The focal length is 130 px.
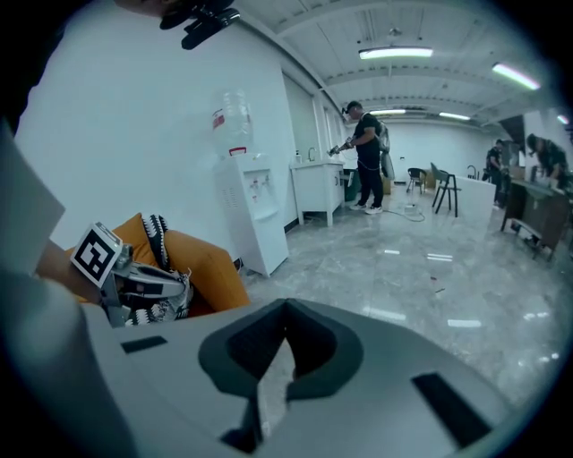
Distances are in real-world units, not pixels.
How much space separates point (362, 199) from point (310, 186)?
3.485ft

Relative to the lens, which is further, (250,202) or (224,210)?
(224,210)

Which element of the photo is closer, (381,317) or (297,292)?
(381,317)

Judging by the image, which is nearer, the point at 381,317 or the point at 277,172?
the point at 381,317

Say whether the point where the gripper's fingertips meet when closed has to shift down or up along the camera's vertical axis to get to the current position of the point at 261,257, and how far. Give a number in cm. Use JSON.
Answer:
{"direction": "down", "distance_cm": 12.6}

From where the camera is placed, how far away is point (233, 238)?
1.022 meters

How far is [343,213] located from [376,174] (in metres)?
0.763

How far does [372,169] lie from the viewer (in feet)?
5.342

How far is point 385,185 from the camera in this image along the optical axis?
9.558ft

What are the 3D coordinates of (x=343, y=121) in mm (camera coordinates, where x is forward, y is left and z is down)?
(4279, -2254, -4349)

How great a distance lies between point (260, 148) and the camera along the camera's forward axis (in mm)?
1205

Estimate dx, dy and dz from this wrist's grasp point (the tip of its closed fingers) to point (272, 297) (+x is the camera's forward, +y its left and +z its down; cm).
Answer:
(68.0, 7.8, 35.9)

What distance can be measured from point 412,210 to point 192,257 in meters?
2.741

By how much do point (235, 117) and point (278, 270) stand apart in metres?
1.095

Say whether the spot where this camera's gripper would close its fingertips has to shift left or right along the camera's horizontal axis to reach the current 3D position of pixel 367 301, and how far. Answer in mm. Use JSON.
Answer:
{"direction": "right", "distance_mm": 454}

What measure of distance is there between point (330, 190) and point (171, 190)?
5.059ft

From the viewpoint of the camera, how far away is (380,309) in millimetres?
567

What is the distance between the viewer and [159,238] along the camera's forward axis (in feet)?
1.781

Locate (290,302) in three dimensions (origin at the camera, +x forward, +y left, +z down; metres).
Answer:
(0.094, -0.003, 0.054)

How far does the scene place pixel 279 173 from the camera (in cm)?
148.4

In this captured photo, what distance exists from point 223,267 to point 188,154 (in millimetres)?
862

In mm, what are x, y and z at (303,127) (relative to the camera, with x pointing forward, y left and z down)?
(2266, -325, -2023)

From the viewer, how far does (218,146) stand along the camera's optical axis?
75.5cm

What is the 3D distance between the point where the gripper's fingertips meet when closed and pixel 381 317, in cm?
74.5

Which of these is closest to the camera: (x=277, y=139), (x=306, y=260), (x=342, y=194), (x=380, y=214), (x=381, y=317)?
(x=381, y=317)

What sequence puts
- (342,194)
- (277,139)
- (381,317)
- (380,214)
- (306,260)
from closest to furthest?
1. (381,317)
2. (306,260)
3. (277,139)
4. (380,214)
5. (342,194)

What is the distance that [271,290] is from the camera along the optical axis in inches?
33.28
